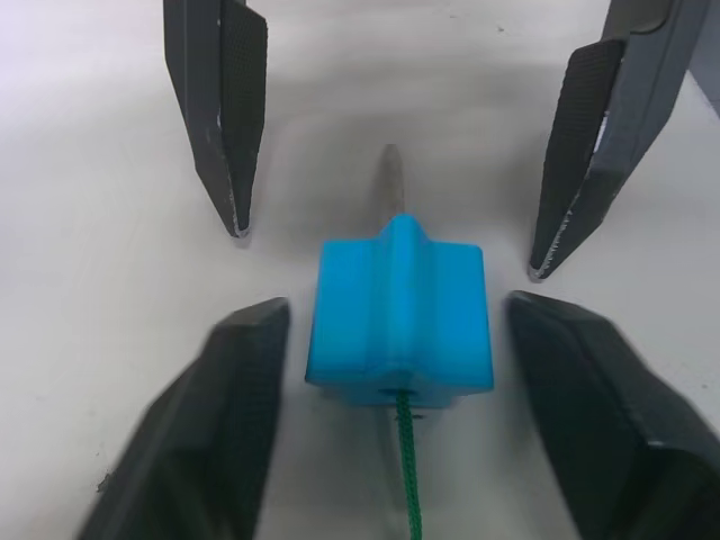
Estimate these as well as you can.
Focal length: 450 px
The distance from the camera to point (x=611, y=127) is 0.08 m.
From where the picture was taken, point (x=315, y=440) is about 0.09 m away.
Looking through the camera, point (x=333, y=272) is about 0.09 m away.
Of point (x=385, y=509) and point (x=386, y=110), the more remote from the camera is point (x=386, y=110).
